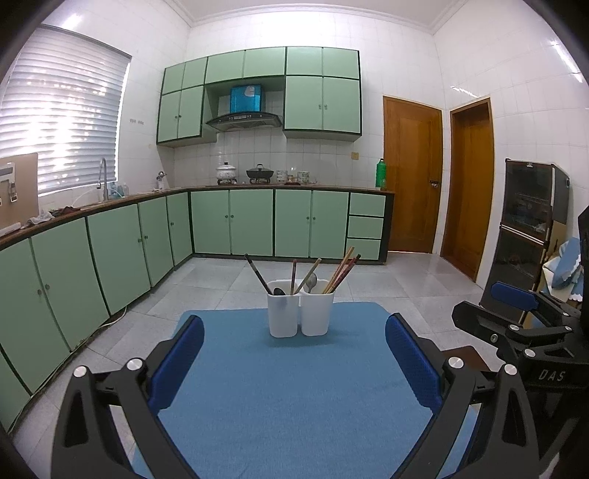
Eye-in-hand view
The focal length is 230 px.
Q1. depth from camera for the surface at (x=131, y=245)
(in m)
A1. 1.31 metres

Q2. Are the camera and the surface at (x=109, y=319) separated by more than 0.5 metres?
A2. yes

Q3. what is distance of the surface at (x=307, y=218) to the camera
(in m)
A3. 2.20 metres

Q4. Which is the more faraway one, the surface at (x=163, y=423) or the surface at (x=266, y=210)?
A4. the surface at (x=266, y=210)

